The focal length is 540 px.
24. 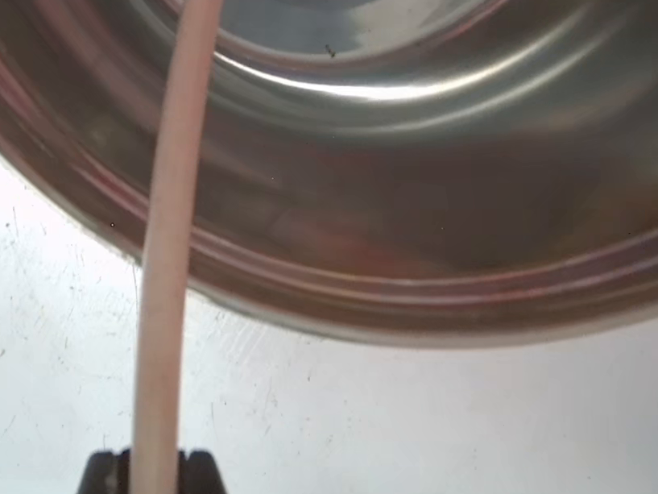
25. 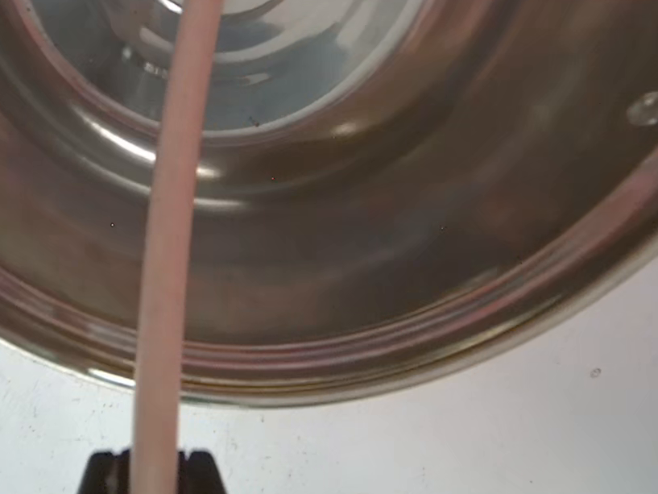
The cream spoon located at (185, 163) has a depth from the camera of 0.090 meters.
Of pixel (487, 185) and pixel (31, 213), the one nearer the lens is pixel (31, 213).
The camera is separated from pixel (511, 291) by 0.172 meters.
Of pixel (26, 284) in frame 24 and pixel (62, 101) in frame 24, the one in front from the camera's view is pixel (62, 101) in frame 24.
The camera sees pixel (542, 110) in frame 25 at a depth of 0.193 meters.
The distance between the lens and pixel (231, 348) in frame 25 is 0.155 meters.
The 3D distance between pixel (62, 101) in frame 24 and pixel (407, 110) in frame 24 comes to 0.144 meters.
